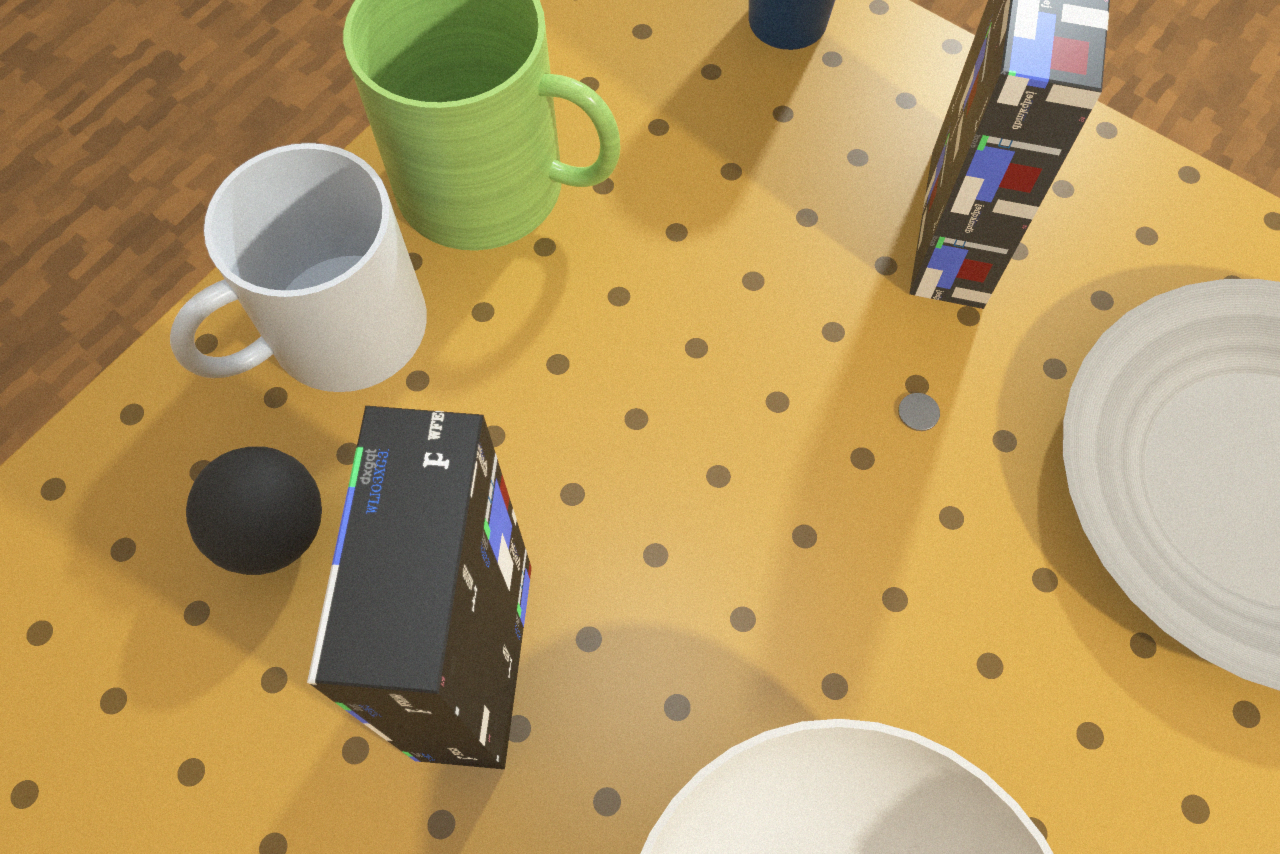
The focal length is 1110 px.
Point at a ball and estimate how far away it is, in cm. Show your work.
Position in the image: (254, 510)
Opposite edges: (186, 510), (321, 510)
Apparent size = 321 - 186 = 135 px
Actual size ~ 5.5 cm
Distance = focal length * actual size / apparent size = 1110 * 5.5 / 135 = 45.2 cm
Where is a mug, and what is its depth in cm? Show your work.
Position in the image: (482, 141)
Opposite edges: (376, 141), (565, 76)
Apparent size = sqrt((565 - 376)**2 + (141 - 76)**2) = 200 px
Actual size ~ 9.4 cm
Distance = focal length * actual size / apparent size = 1110 * 9.4 / 200 = 52.2 cm
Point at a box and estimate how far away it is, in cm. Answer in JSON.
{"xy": [1006, 140], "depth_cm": 45.3}
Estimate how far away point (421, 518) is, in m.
0.343
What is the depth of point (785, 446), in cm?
53.4
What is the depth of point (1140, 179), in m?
0.598
